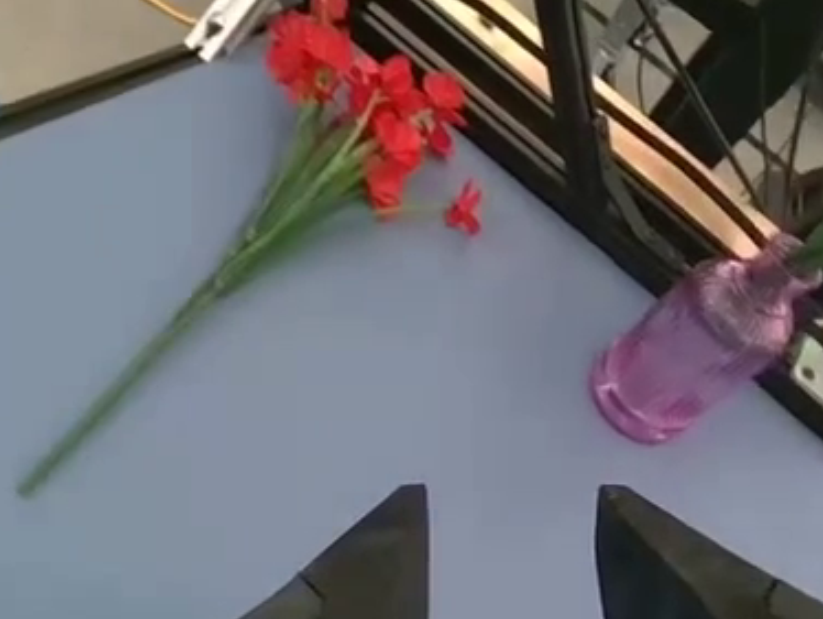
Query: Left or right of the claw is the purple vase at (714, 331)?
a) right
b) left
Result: a) right
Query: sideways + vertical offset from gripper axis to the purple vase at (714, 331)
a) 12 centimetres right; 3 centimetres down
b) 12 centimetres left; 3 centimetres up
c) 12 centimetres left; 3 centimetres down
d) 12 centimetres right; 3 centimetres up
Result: a) 12 centimetres right; 3 centimetres down
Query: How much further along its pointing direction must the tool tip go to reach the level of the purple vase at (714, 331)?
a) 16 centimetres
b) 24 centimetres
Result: b) 24 centimetres
